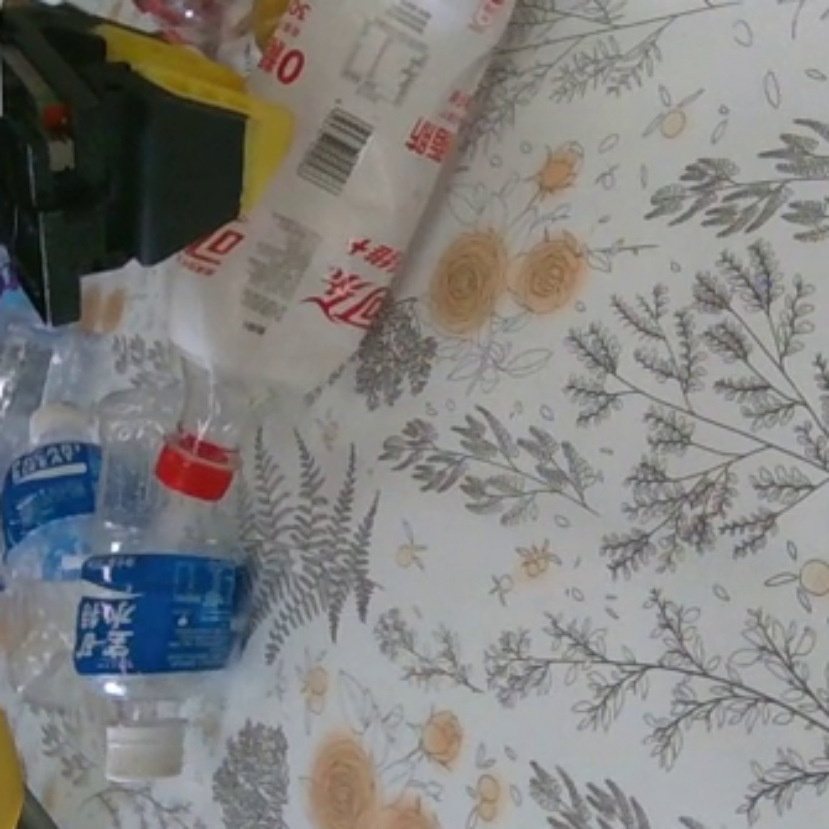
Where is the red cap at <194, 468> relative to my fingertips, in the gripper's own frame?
4.3 inches left, 4.7 inches down, 9.9 inches forward

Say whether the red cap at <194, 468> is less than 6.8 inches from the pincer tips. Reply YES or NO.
NO

